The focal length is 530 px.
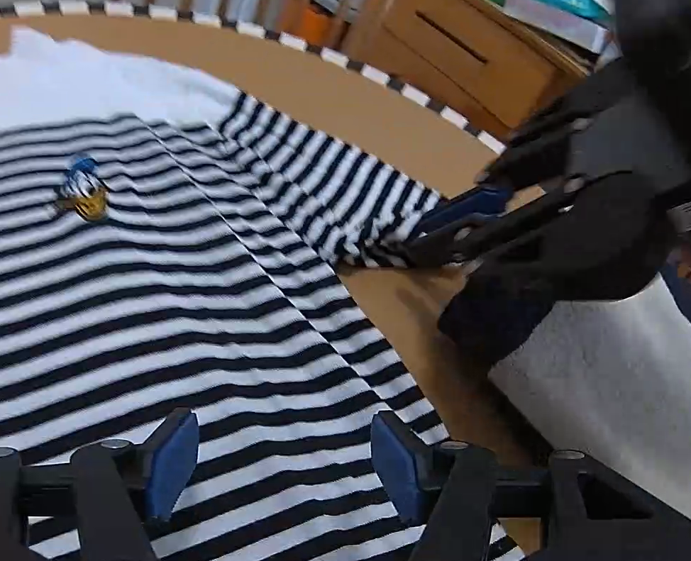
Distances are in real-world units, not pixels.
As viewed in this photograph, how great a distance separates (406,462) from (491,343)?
0.181 meters

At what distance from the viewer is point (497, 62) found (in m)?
0.842

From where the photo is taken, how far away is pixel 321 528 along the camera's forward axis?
0.631ft

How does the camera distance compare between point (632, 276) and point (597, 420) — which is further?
point (597, 420)

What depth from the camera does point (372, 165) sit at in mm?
371

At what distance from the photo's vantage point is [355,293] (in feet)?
1.009

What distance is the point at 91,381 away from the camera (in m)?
0.196

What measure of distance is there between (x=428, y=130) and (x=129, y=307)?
1.143 ft

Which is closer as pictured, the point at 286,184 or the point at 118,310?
the point at 118,310

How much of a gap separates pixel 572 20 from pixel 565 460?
821 mm

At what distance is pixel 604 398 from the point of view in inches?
10.47

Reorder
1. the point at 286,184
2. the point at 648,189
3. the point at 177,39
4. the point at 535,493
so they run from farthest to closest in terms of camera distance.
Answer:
the point at 177,39, the point at 286,184, the point at 648,189, the point at 535,493

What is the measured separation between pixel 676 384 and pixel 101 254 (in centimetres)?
34.1

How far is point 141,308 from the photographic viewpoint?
22.8 centimetres

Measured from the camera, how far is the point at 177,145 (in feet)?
1.039

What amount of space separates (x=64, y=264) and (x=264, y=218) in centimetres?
11.8

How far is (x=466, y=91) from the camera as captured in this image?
91.5 cm

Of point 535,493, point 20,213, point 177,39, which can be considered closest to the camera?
point 535,493

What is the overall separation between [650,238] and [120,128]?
30.3 cm

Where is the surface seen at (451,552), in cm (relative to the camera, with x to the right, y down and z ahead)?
(1.6, 3.7, 6.6)

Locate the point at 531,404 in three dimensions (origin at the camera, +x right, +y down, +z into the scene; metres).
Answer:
(0.102, 0.066, 0.268)

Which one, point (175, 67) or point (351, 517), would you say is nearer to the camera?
point (351, 517)

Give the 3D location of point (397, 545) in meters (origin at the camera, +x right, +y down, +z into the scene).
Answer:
(0.024, 0.111, 0.202)
